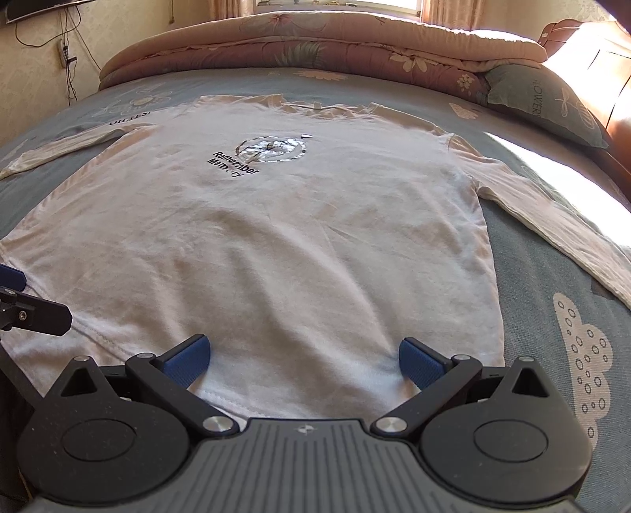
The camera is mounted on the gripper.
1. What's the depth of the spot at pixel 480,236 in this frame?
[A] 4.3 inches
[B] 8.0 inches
B
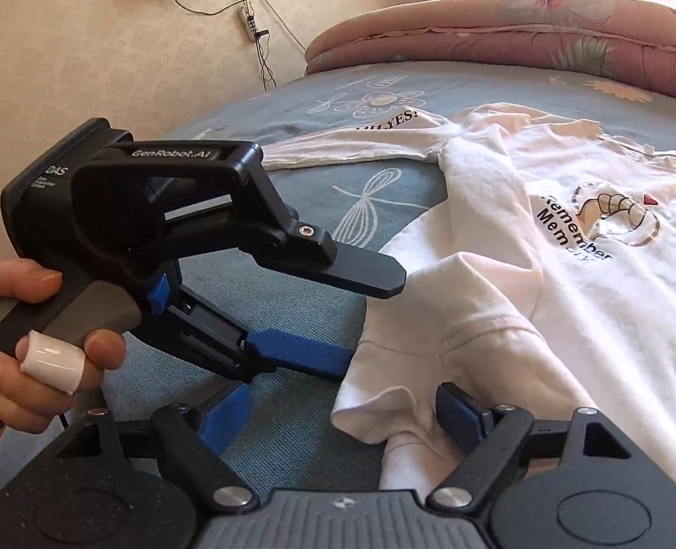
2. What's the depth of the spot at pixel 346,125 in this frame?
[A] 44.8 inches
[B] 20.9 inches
B
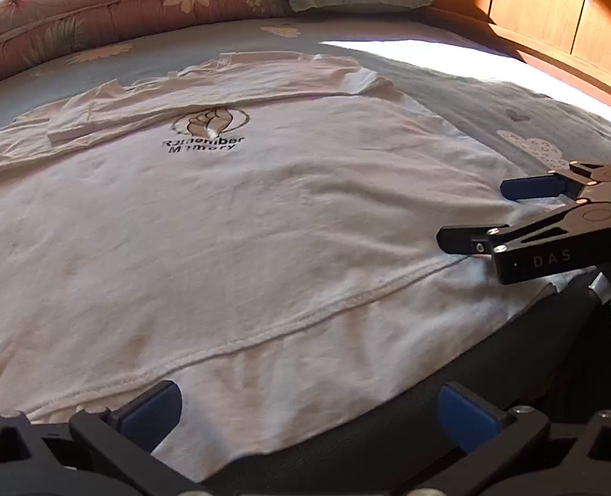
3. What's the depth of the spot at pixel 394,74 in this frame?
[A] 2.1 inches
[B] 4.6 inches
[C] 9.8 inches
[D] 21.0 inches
D
